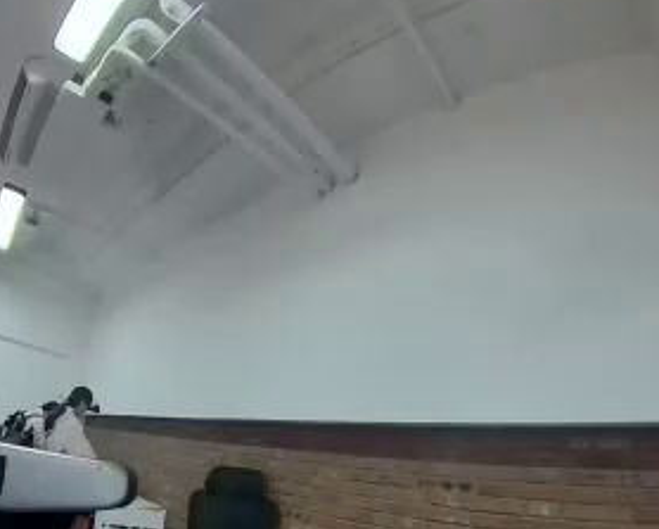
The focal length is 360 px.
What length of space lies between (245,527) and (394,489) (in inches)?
31.72

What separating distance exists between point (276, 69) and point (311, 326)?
57.07 inches

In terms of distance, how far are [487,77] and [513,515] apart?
205.2 cm

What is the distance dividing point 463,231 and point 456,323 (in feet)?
1.385

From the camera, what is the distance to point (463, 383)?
47.76 inches

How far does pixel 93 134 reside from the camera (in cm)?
214.7

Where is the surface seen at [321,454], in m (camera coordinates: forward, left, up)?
(1.537, 0.025, -0.896)

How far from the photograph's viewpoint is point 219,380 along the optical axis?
2068 millimetres

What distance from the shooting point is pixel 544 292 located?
1.213 m

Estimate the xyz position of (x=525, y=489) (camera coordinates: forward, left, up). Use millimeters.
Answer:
(995, -710, -719)

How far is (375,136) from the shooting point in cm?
226.6

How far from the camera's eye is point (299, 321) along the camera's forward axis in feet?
6.153

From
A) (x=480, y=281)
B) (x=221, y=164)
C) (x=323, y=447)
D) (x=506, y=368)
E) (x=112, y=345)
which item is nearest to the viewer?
(x=506, y=368)

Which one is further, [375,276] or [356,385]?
[375,276]

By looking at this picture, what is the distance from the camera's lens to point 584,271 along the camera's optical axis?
116.4cm

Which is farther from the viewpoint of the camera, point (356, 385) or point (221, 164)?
point (221, 164)

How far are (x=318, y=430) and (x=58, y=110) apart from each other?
8.178 feet

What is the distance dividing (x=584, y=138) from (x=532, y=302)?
79.1 cm

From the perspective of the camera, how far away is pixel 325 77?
2042 millimetres

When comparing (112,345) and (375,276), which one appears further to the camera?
(112,345)

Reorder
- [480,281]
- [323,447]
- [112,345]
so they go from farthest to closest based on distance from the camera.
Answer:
1. [112,345]
2. [323,447]
3. [480,281]

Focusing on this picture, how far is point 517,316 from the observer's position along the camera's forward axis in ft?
4.013

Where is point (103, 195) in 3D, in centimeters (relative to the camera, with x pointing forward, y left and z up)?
(295.7, 198.2, 72.8)
